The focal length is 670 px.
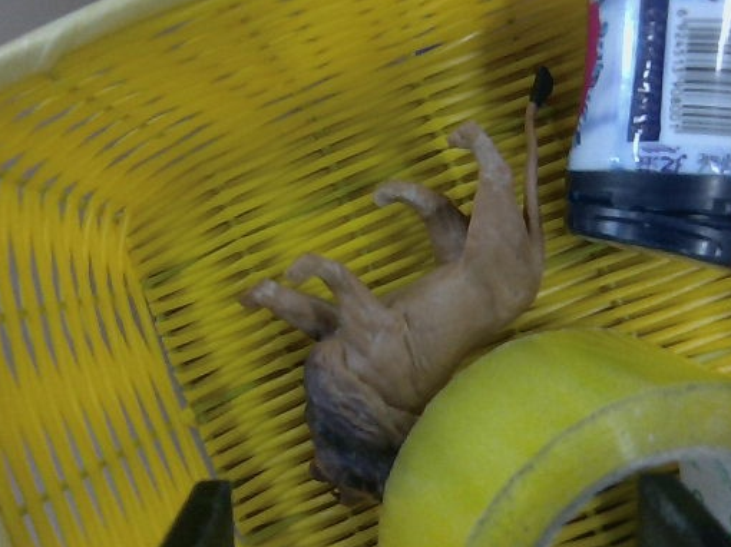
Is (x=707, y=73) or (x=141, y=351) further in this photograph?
(x=141, y=351)

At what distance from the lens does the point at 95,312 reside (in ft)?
0.660

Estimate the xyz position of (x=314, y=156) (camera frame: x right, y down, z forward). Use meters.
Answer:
(-0.016, -0.037, 0.212)

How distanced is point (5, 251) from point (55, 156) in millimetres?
29

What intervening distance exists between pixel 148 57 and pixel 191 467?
123 millimetres

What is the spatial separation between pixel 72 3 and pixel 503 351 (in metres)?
0.174

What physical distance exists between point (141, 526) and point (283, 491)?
0.045m

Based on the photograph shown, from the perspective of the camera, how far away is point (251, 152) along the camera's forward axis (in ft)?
0.693

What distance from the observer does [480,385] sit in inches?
6.61

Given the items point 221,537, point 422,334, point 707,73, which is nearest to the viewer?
point 221,537

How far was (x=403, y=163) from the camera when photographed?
208 millimetres

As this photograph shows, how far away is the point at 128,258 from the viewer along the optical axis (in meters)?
0.215

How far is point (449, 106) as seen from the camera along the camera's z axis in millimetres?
207

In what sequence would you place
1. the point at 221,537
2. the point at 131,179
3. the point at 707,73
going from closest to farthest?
1. the point at 221,537
2. the point at 707,73
3. the point at 131,179

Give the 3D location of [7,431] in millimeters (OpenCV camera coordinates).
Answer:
(-90, 40, 170)

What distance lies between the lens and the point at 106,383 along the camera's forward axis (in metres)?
0.198

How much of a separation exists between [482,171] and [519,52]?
4.9 centimetres

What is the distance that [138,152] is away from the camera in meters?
0.200

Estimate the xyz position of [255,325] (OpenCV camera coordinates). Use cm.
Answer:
(-3.5, 1.7, 21.6)

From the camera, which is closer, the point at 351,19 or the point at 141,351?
the point at 351,19

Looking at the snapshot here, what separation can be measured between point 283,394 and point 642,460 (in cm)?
11.3

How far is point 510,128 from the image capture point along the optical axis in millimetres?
206
